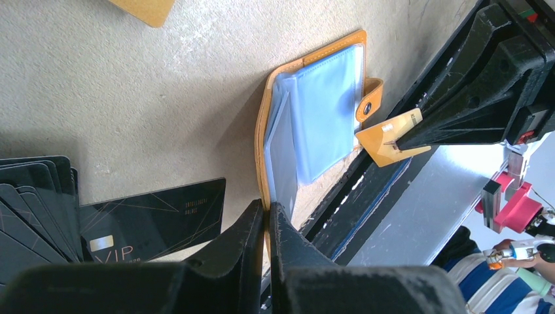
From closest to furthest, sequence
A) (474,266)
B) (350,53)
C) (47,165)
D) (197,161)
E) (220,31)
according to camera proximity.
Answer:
(47,165) → (220,31) → (197,161) → (350,53) → (474,266)

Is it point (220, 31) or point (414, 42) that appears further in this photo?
point (414, 42)

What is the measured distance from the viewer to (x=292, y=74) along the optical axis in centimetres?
17.0

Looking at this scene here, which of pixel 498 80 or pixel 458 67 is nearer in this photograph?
pixel 498 80

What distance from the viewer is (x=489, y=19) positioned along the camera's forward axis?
170 millimetres

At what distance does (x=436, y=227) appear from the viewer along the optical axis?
569mm

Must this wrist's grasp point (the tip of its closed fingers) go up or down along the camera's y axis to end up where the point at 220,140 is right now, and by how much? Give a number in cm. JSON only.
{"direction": "up", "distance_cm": 3.6}

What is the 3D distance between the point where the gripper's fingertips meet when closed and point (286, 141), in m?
0.05

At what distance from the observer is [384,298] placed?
0.100 feet

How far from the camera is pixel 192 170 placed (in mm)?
170

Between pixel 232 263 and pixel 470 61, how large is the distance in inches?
8.27

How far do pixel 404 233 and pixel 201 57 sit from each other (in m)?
0.44

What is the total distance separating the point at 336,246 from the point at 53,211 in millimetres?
284

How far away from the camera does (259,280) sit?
104 millimetres

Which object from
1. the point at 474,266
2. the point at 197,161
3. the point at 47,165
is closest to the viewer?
the point at 47,165

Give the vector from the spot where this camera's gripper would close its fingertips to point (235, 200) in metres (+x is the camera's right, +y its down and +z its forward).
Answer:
(-0.026, 0.006, 0.057)

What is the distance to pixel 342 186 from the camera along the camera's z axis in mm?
291

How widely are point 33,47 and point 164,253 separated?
0.14m

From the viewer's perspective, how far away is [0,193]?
0.10 meters

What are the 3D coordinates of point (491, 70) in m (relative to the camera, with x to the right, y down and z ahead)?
(0.132, -0.056, 0.175)

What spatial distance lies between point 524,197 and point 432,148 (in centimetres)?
71.4

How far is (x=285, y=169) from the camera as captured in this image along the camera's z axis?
173 millimetres

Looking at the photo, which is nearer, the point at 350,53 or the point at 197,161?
the point at 197,161

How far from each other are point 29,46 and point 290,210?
0.515 feet

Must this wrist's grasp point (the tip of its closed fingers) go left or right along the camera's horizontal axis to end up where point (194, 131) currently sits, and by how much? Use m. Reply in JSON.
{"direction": "left", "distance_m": 0.041}

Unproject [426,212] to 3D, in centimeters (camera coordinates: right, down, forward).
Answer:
(24.8, 9.1, 48.0)

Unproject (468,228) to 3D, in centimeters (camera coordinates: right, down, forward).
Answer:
(71.2, 26.4, 106.3)
